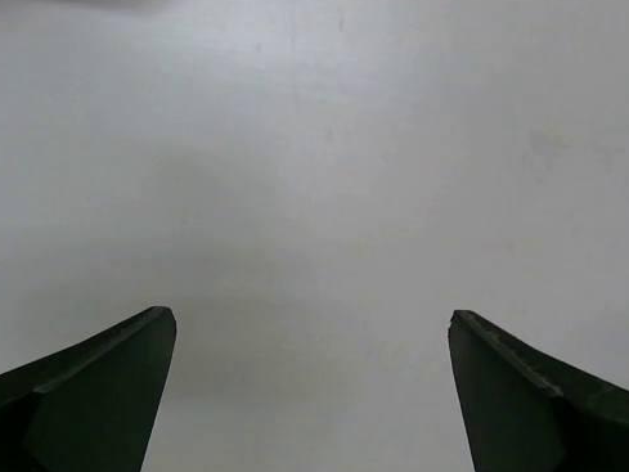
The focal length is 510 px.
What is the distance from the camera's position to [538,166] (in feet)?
1.256

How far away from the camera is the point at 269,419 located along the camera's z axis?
386 millimetres

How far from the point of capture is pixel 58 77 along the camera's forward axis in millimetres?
313

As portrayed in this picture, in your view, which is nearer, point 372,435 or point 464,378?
point 464,378

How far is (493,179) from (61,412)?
0.348 meters

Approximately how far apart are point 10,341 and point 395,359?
0.276 metres

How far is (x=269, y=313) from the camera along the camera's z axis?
368 millimetres

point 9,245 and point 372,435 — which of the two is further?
point 372,435

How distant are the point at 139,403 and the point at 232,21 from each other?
268 millimetres

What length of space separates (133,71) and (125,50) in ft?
0.041

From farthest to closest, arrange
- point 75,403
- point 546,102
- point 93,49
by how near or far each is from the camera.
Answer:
1. point 546,102
2. point 93,49
3. point 75,403

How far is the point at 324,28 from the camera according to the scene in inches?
13.23

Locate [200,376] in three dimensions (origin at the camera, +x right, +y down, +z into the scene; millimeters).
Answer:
(-84, 103, 369)

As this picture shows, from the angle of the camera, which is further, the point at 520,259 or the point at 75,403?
the point at 520,259

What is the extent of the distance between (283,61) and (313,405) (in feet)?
0.832

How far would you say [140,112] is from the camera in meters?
0.326

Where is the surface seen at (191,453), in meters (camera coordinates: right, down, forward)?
(-0.095, 0.167, 0.380)

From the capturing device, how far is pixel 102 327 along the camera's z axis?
0.349 m

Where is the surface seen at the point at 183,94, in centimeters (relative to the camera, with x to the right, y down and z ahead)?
(-8.3, -9.0, 32.8)

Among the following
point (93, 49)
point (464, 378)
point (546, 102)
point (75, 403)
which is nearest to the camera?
point (75, 403)

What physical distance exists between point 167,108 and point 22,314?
0.551 ft

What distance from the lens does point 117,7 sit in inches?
12.26

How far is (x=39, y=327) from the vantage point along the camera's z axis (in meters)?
0.341
